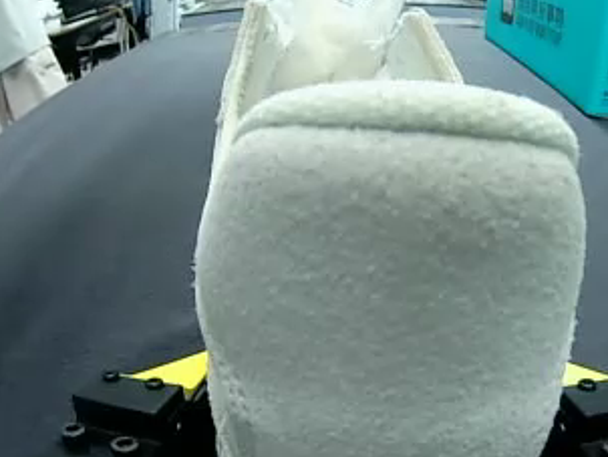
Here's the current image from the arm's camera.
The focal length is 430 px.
[request] If I drew a straight line from point <429, 7> to point <158, 232>, how long would it be? (in cm) Round it. Reply in plain English.
[reply] The direct distance between point <429, 7> and point <158, 232> works out to 113 centimetres.
[request] Tell me how far into the scene point <292, 367> sits, measured from the camera. (in cm) Round it. Reply in plain English.
[reply] Point <292, 367> is at a depth of 6 centimetres.
[request] Which of point <158, 232> and point <208, 7> is at the front, depth-wise? Reply in plain English.
[reply] In the depth comparison of point <158, 232> and point <208, 7>, the closer one is point <158, 232>.
[request] Is point <105, 441> less than 10 centimetres out from the lens?
[reply] yes
[request] What's the z-distance of point <178, 395> from the camera? (in cm) Round it. Reply in plain English.
[reply] The camera sees point <178, 395> at a depth of 9 centimetres.
